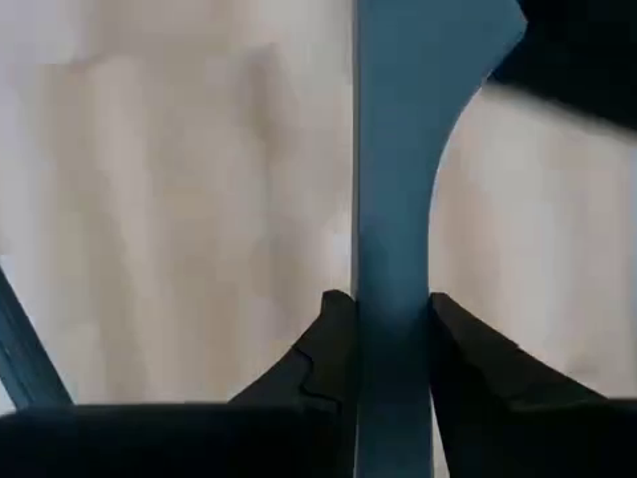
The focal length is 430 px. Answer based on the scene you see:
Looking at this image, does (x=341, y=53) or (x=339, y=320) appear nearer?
(x=339, y=320)

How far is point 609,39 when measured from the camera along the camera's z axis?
0.793 ft

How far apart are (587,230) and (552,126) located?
7.0 cm

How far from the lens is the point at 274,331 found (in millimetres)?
250

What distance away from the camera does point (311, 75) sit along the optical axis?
258mm

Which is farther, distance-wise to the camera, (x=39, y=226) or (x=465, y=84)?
(x=39, y=226)

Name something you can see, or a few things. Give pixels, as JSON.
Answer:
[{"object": "hanger", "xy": [392, 299]}]

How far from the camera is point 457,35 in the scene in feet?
0.313

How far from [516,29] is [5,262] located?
0.883 ft

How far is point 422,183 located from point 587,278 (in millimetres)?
223

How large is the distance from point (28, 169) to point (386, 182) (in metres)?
0.233

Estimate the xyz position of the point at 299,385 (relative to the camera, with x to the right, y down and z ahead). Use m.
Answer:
(-0.003, 0.021, 0.061)

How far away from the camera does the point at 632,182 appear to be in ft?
0.864

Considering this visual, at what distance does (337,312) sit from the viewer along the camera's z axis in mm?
89

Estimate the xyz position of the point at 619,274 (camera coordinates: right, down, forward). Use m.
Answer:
(0.194, 0.023, 0.260)

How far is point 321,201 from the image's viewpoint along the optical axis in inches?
10.03

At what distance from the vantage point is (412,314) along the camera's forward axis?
9.2 cm
